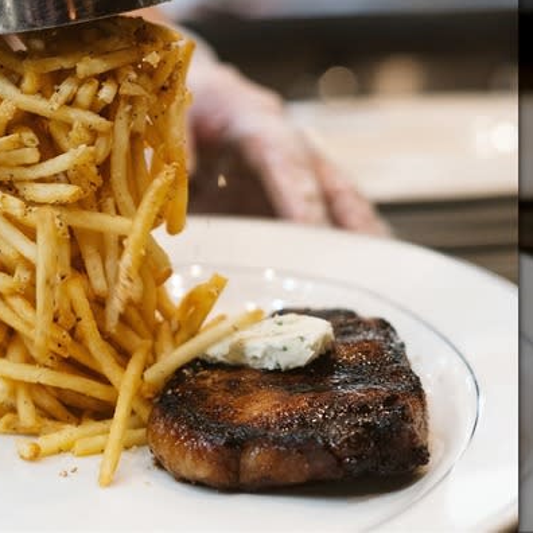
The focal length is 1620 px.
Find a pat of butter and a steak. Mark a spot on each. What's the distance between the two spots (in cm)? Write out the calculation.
Pat of butter: at (275, 343), depth ≈ 62.1 cm
Steak: at (296, 413), depth ≈ 58.2 cm
Gap in the image plane ≈ 2.3 cm
Depth gap = 62.1 - 58.2 = 3.9 cm
Straight-line distance = √(gap in the image plane² + depth gap²) = √(2.3² + 3.9²) = 4.5 cm
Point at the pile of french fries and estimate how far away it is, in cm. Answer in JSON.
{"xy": [57, 244], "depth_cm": 62.4}
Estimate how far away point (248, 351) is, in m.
0.625
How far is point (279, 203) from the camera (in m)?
0.859
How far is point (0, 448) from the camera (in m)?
0.630
